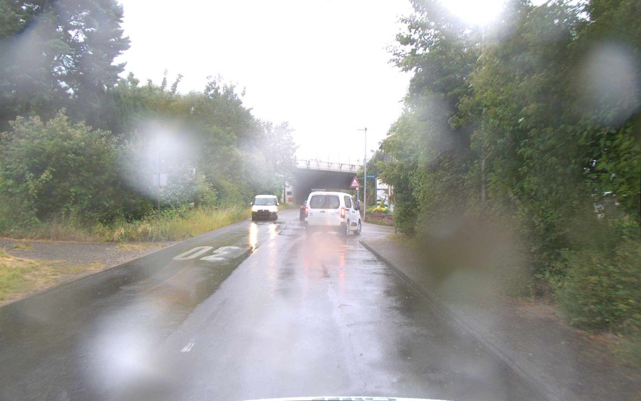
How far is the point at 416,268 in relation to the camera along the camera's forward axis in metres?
11.1

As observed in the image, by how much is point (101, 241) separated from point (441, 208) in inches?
439

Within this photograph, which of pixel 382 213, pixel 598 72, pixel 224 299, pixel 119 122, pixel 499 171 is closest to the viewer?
pixel 598 72

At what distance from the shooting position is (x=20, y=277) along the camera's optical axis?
9716 millimetres

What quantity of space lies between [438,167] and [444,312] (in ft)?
21.0

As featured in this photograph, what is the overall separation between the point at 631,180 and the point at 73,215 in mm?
16270

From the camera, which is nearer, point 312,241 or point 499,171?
point 499,171

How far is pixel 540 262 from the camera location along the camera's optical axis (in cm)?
754

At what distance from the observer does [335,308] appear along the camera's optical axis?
7568 millimetres

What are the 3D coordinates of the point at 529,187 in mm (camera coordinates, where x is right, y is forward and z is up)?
(3141, 8321, 143)

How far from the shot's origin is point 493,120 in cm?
815

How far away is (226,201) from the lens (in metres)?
35.4

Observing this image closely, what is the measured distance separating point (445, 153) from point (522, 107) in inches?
218

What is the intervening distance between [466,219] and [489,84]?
307cm

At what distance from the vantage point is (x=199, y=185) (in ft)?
100

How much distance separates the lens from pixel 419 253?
541 inches

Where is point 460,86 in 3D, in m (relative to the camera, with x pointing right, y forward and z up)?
(2.60, 10.37, 2.03)

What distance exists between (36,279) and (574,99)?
9.58 meters

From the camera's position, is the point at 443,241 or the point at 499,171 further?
the point at 443,241

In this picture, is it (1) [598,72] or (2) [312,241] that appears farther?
(2) [312,241]

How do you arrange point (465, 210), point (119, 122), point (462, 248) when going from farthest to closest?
point (119, 122) > point (465, 210) > point (462, 248)

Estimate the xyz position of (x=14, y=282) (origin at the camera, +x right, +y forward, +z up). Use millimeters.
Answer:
(-5462, 9463, -1428)

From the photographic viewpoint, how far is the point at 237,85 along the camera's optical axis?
192 feet
